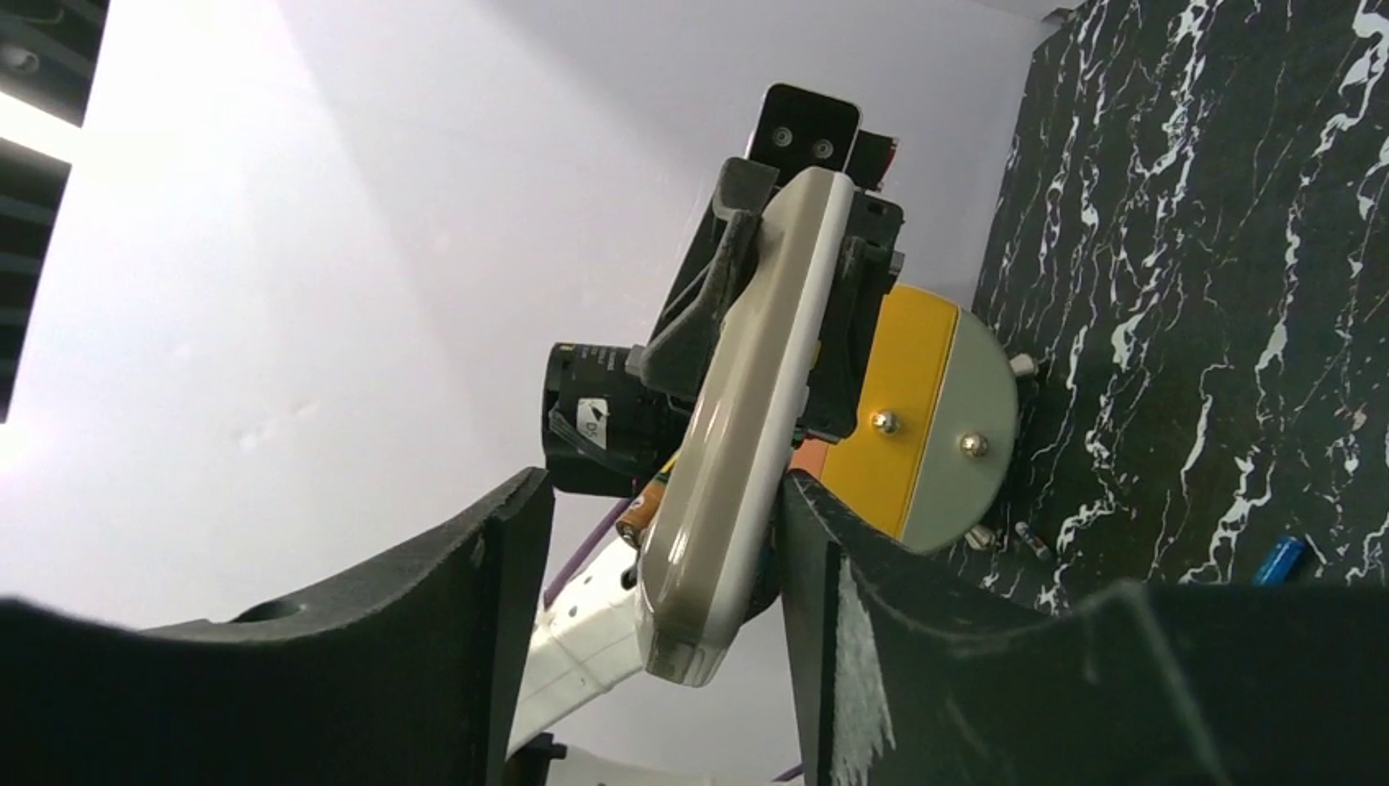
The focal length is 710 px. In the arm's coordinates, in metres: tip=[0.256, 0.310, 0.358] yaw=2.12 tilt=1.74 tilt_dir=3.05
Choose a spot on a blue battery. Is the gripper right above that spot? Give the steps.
Blue battery: pixel (1280, 560)
Going straight down, the gripper lands: right of the picture
Error right in the picture ≈ -0.022 m
Error up in the picture ≈ 0.187 m
Picture right, in the arm's axes = (cos(yaw), sin(yaw)) = (cos(2.12), sin(2.12)) = (-0.522, 0.853)
Picture up, in the arm's axes = (-sin(yaw), cos(yaw)) = (-0.853, -0.522)
Move = error right × picture right + error up × picture up = -0.022 × (-0.522, 0.853) + 0.187 × (-0.853, -0.522) = (-0.148, -0.116) m
Goal = tip + move = (0.256, 0.310) + (-0.148, -0.116) = (0.108, 0.194) m
Length of the move = √((-0.148)² + (-0.116)²) = 0.188 m
Lined up (within 0.02 m)? 0.188 ≥ 0.02, so no
